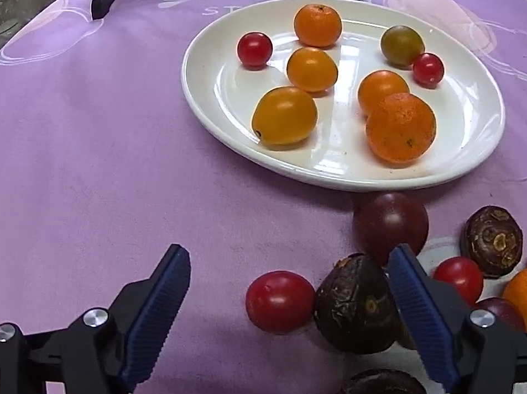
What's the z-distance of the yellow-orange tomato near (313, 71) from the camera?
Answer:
About 0.24 metres.
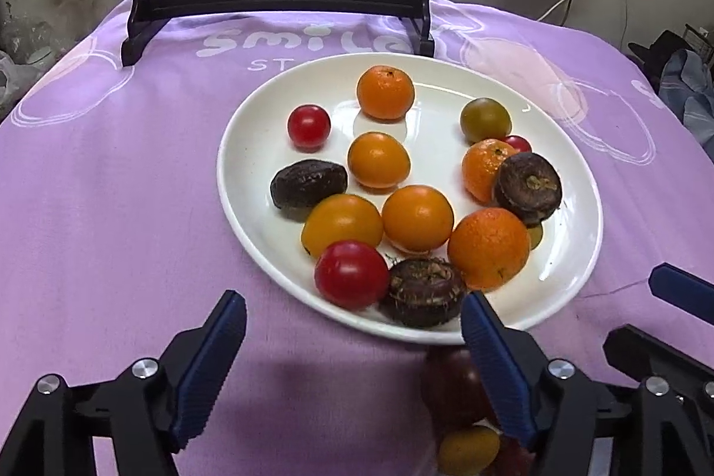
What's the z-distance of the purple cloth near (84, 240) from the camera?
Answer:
About 0.18 metres.
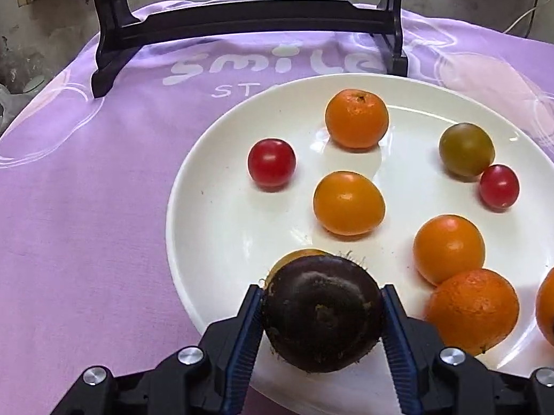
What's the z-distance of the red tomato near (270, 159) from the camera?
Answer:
About 0.19 metres.
